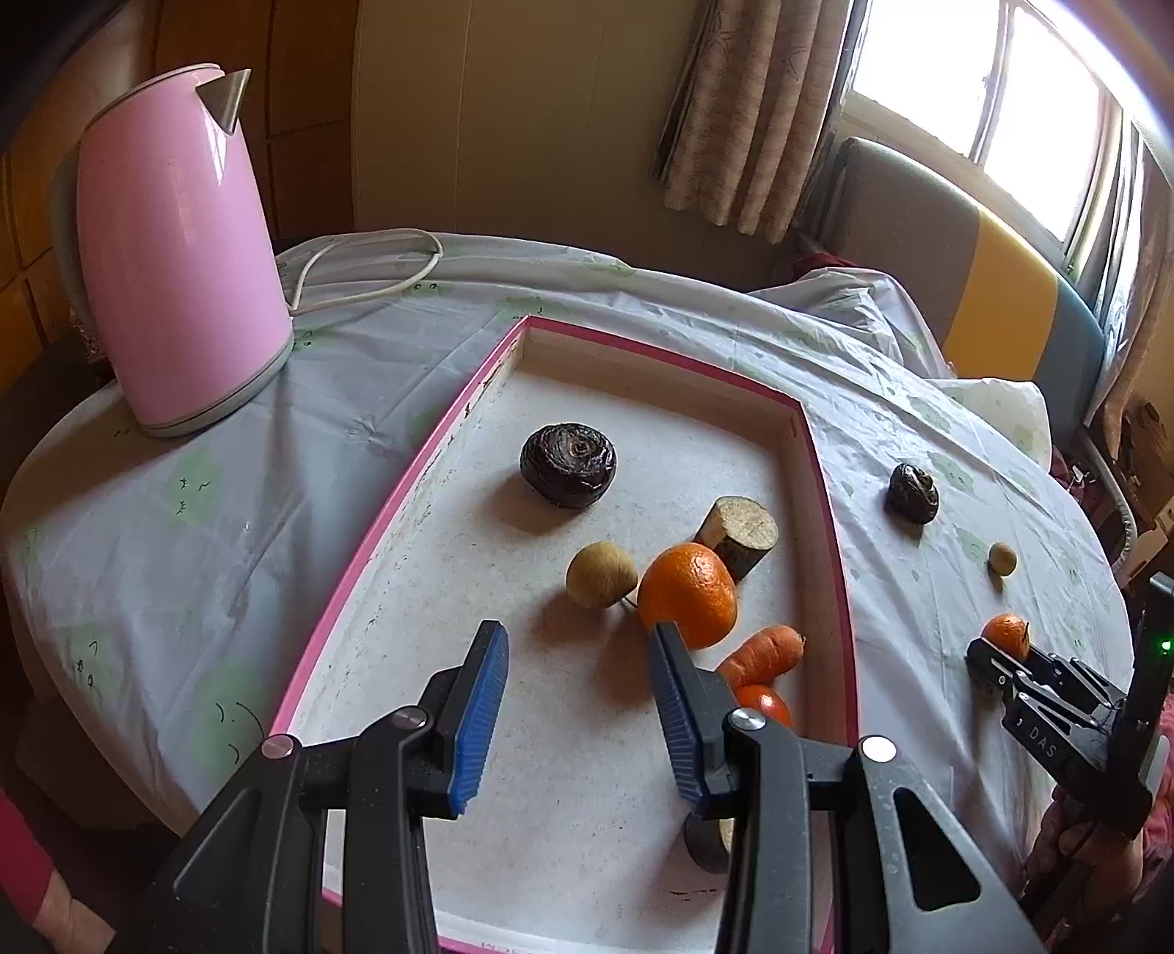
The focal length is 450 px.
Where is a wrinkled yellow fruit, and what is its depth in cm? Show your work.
Pixel: (601, 574)
Edges: (570, 597), (627, 554)
Apparent span = sqrt((627 - 570)^2 + (597 - 554)^2) = 71 px
Physical span ≈ 2.7 cm
Distance from the camera = focal length * physical span / apparent span = 450 * 2.7 / 71 = 17.1 cm
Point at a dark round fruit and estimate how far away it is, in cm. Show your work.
Pixel: (569, 461)
Edges: (530, 436), (606, 487)
Apparent span = sqrt((606 - 530)^2 + (487 - 436)^2) = 92 px
Physical span ≈ 4.1 cm
Distance from the camera = focal length * physical span / apparent span = 450 * 4.1 / 92 = 20.1 cm
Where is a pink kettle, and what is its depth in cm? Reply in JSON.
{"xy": [210, 323], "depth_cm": 18.4}
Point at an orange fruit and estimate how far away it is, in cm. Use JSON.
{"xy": [687, 588], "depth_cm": 15.0}
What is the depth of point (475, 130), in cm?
95.6
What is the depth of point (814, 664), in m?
0.170
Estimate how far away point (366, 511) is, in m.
0.192
